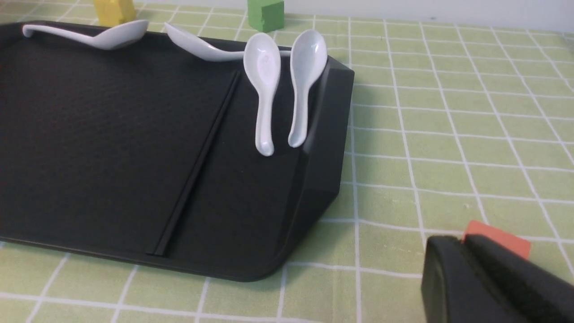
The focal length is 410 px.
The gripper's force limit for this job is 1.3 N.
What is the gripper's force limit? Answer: 1.3 N.
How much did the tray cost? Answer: Can't tell from the photo.
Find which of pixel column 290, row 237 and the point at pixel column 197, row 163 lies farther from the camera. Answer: The point at pixel column 197, row 163.
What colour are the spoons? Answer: The spoons are white.
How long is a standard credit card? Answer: About 8.6 cm.
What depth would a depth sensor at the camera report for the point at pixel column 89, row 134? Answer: 34.7 cm.
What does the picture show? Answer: A black divided tray with white spoons in and on it sits on a pale green tiled or checked surface, with a few coloured blocks nearby.
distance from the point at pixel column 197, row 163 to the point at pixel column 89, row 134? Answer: 10.1 cm.
